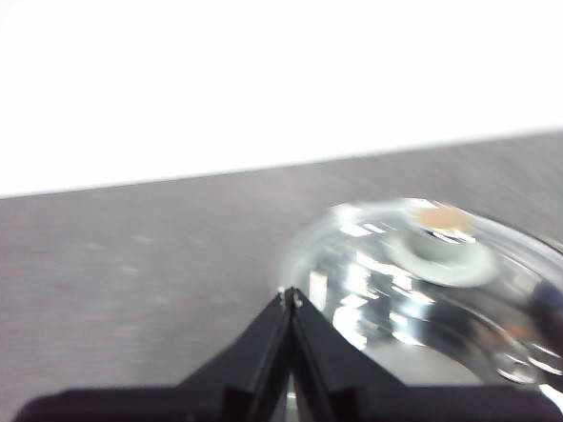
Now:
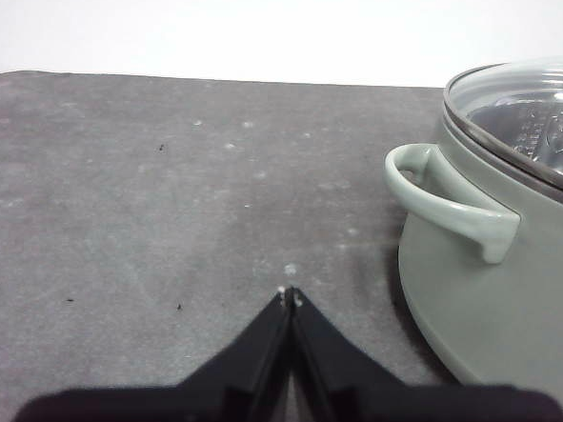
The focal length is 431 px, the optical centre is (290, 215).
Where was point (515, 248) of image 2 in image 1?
hidden
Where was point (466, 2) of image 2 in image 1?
[317, 90]
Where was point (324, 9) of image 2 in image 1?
[197, 111]
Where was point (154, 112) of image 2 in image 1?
[50, 240]
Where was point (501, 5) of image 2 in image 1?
[346, 88]
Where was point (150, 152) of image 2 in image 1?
[52, 293]
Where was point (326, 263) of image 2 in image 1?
hidden
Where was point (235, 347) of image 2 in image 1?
on the gripper
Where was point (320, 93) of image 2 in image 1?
[207, 185]
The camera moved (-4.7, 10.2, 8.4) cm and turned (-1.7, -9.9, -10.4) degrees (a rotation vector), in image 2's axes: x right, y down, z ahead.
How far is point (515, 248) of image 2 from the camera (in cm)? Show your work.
In image 1: hidden, so can't triangulate
Estimated depth ≈ 17.4 cm
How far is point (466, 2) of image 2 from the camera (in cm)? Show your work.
In image 1: (317, 90)
Lens distortion: small
With the camera's turn undone = (317, 90) rotated by (1.7, 9.9, 10.4) degrees = (418, 86)
Shift in y = 86 - 2 = 84 px
Pixels from centre = 86 - 215 = -129 px
Depth = (focal length * move down - pixels from centre * move ahead) / shift = (431 * 10.2 - (-129) * 8.4) / 84 = (4396.2 - (-1083.6)) / 84 = 5479.8 / 84 = 65.2 cm
